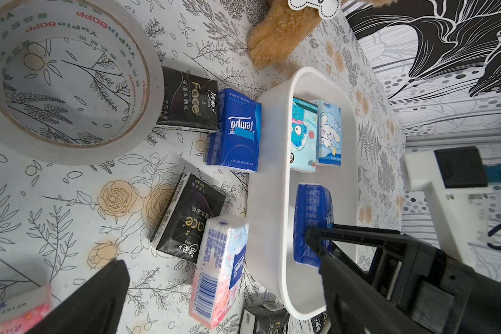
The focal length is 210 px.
Operator: What's the sideways correction so the jaws line up with the teal packet located at (303, 136)? Use millimetres.
Robot: right 90
Operator: Tell me how much farther the gripper must advance to line up with the teal packet located at (303, 136). Use millimetres. Leave out the unit.
Robot: 143
Operator: How far must I translate sideways so my jaws align with the light blue packet located at (328, 132)? Use millimetres.
Robot: right 132
